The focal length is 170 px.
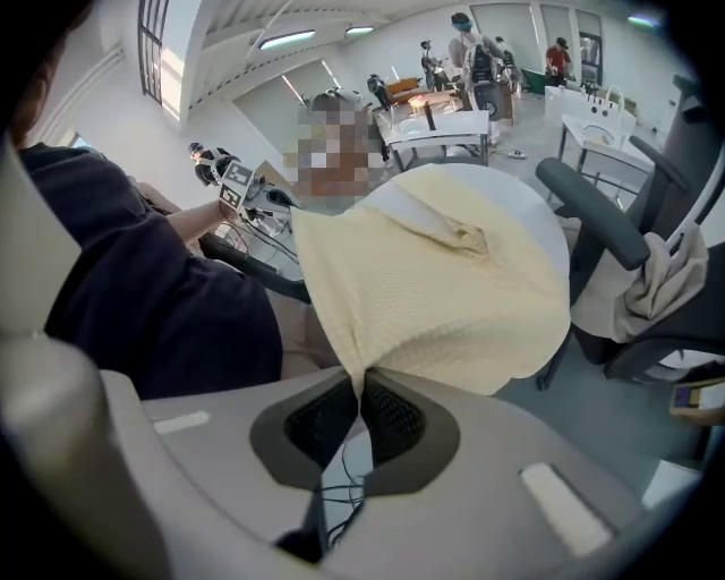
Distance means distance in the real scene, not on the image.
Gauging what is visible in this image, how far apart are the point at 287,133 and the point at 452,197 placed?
4.859 metres

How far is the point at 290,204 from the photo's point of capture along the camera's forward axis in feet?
1.247

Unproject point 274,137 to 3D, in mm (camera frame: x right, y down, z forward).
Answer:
(-2007, -3326, 2965)

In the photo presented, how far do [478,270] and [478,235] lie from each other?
64mm

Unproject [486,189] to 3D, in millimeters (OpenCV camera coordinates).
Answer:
(265, -200, 294)

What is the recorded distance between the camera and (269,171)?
3099mm

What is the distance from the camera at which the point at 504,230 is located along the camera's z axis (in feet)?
0.768

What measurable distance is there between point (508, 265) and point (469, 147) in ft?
6.028

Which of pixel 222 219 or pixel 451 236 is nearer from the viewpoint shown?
pixel 451 236

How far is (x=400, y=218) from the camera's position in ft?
1.148

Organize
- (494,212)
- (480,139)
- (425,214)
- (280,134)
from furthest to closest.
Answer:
1. (280,134)
2. (480,139)
3. (425,214)
4. (494,212)

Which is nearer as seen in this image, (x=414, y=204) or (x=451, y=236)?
(x=451, y=236)

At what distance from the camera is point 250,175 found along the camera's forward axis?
301 millimetres

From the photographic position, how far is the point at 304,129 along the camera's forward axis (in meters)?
3.396

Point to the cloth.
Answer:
(442,284)

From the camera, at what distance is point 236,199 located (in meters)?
0.295

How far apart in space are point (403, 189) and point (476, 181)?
17.5cm

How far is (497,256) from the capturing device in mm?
222
